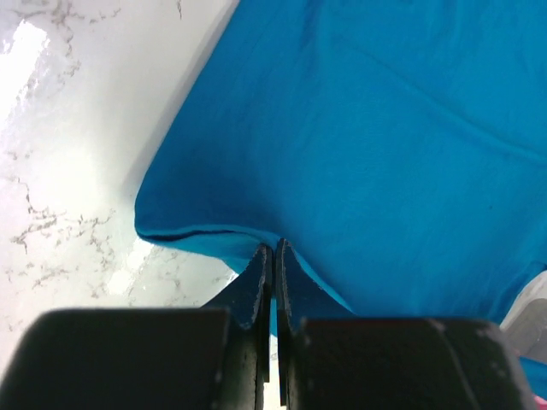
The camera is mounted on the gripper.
Comparing how far pixel (332, 243) and pixel (181, 97) are from the camera, the nearer is pixel (181, 97).
Seen from the camera, pixel (509, 109) lies at a depth of 33 cm.
The camera's distance to pixel (431, 196) comes out to 33 cm.
From the viewpoint, pixel (456, 67) is farther than pixel (66, 213) by approximately 9 cm.
Seen from the camera, pixel (73, 55) lies at a depth of 16 cm.
Going straight from pixel (456, 67) to pixel (181, 97) covers 23 cm.
